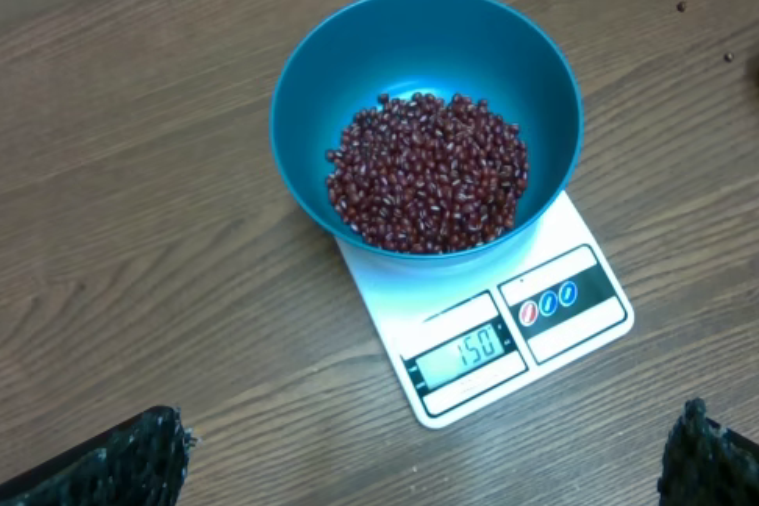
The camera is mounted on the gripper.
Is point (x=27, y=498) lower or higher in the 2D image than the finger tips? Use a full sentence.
Point (x=27, y=498) is lower in the 2D image.
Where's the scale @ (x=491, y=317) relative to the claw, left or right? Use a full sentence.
To line up with the scale @ (x=491, y=317), the gripper must shift right.
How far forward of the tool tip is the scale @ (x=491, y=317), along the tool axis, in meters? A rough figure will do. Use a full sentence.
Depth-wise, along the approach, the scale @ (x=491, y=317) lies in front of the fingers by 0.20 meters.
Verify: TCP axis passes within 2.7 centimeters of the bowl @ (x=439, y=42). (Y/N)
N.
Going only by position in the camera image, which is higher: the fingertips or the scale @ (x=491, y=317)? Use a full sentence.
The scale @ (x=491, y=317) is higher in the camera image.
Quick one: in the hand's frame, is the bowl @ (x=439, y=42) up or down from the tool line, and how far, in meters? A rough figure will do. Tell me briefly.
Move 0.05 meters up.
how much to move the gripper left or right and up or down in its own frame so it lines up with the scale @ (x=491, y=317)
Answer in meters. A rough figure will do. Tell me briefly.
Go 0.04 meters to the right and 0.10 meters down.
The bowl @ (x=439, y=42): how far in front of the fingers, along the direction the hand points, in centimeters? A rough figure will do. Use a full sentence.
The approach depth from the fingertips to the bowl @ (x=439, y=42) is about 28 centimeters.
